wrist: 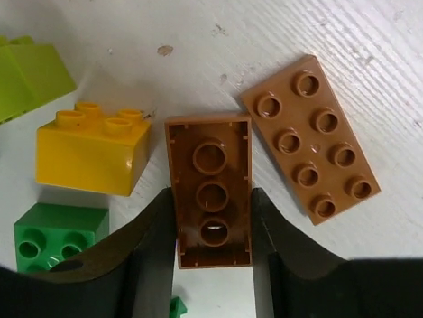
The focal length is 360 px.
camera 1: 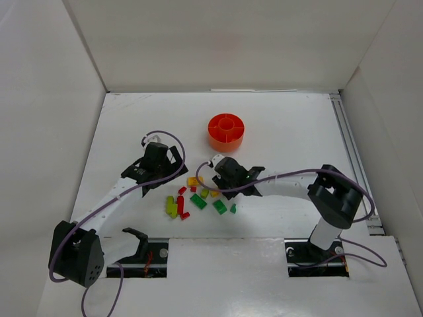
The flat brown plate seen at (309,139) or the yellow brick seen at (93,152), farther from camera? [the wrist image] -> flat brown plate
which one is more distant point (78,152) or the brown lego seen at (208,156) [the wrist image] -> brown lego seen at (208,156)
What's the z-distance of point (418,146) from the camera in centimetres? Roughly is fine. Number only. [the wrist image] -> 15
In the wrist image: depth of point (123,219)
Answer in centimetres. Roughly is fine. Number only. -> 16
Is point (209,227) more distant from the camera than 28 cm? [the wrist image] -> no
